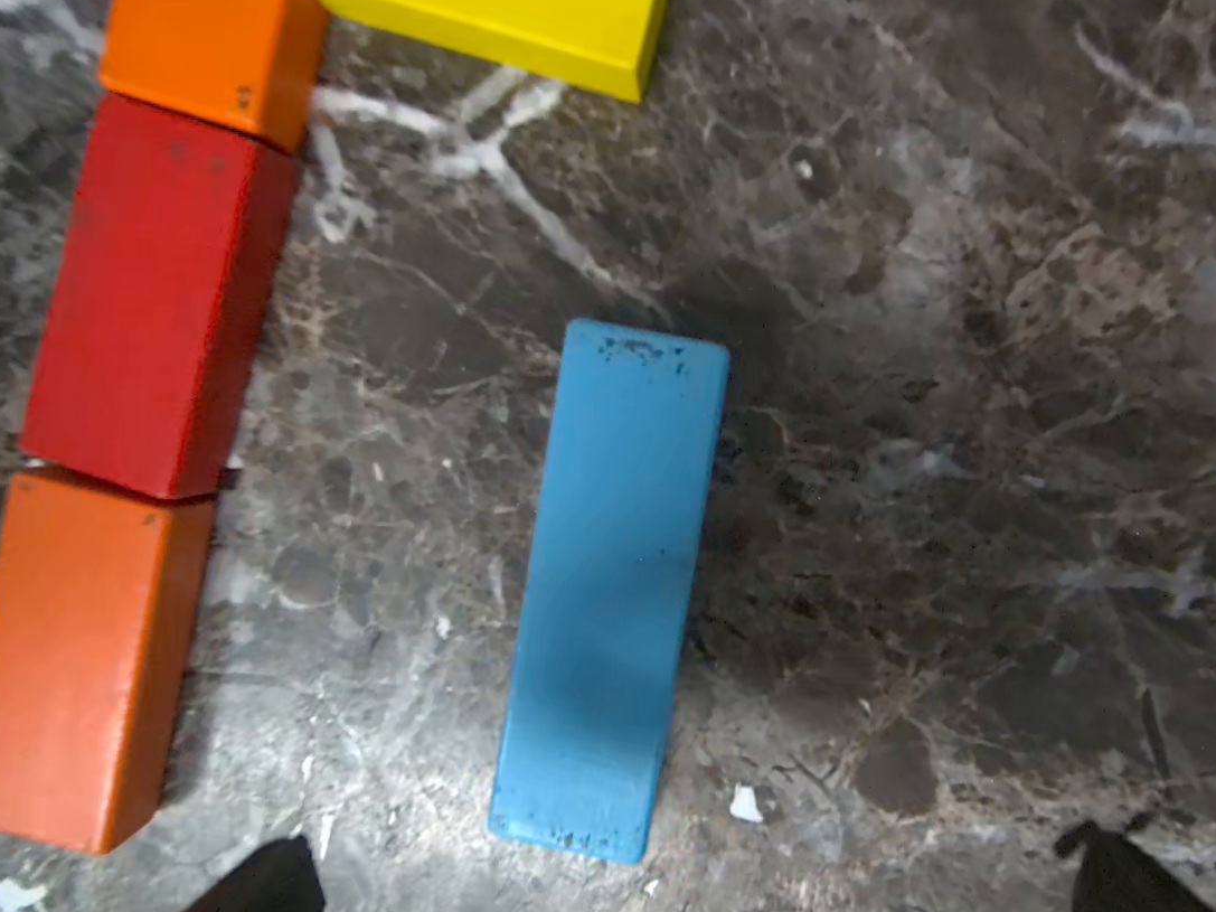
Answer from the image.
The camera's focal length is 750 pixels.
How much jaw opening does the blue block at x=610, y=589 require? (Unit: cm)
2.8 centimeters
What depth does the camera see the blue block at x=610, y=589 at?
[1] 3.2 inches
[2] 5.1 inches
2
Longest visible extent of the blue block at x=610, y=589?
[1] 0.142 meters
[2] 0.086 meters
2
